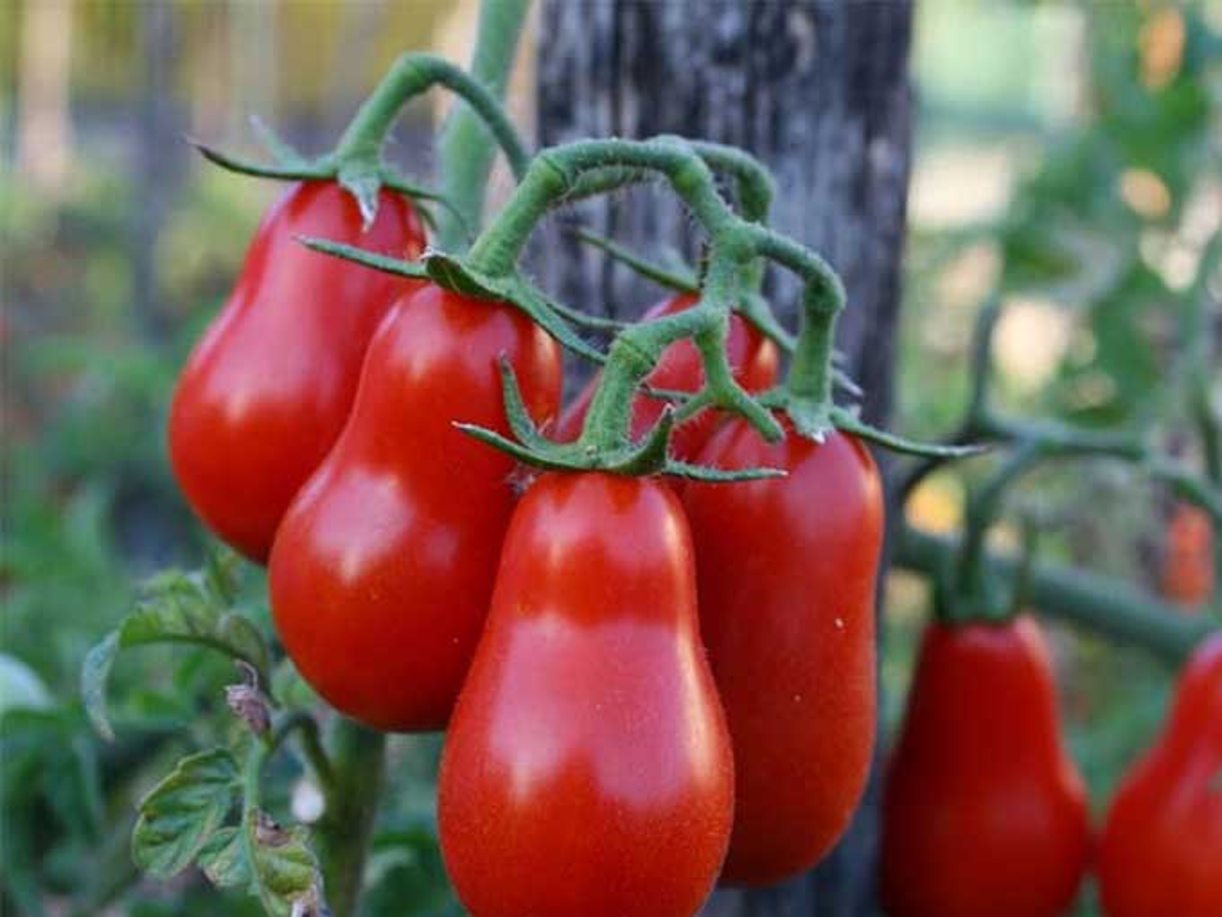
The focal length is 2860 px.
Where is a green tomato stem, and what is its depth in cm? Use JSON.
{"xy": [412, 87], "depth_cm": 44.0}
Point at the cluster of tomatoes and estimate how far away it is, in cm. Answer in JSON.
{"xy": [541, 594], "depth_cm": 39.4}
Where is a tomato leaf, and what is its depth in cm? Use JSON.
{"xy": [177, 624], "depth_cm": 45.1}
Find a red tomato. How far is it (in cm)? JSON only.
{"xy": [590, 736], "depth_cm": 39.0}
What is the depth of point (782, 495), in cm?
42.3
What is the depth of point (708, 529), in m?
0.429
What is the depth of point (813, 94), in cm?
55.6
